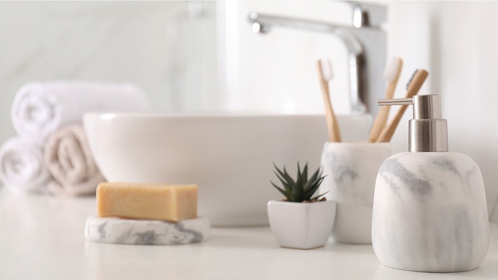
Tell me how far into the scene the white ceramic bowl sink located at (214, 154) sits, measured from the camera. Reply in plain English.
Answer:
The white ceramic bowl sink located at (214, 154) sits about 43 inches away.
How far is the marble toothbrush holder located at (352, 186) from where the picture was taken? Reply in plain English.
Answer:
Looks like 39 inches.
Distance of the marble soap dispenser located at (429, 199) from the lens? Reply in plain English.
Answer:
It's 34 inches away.
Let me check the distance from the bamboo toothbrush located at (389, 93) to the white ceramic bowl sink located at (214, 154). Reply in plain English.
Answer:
Close to 8 inches.
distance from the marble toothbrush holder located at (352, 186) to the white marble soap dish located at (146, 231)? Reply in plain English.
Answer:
Around 9 inches, point to point.
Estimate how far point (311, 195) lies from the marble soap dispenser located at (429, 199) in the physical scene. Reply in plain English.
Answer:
It's about 7 inches.
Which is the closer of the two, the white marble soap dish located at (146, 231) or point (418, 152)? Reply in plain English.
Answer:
It looks like point (418, 152) is nearer.
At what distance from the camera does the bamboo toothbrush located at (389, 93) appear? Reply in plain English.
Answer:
I'd estimate 41 inches.
